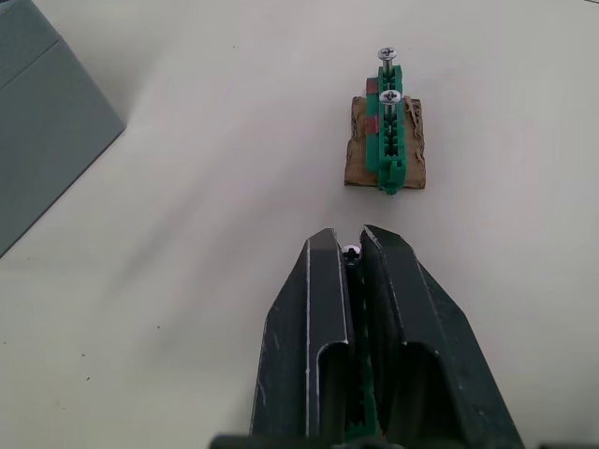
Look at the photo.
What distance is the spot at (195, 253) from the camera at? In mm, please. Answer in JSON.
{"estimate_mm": 121}
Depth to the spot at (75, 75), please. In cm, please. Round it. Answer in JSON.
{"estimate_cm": 12}
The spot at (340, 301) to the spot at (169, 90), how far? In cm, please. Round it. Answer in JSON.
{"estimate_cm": 13}
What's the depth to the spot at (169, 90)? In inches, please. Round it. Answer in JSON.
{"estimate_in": 6}
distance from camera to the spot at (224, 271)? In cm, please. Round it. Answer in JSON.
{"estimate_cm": 12}
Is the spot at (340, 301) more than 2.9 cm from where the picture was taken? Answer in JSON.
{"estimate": true}
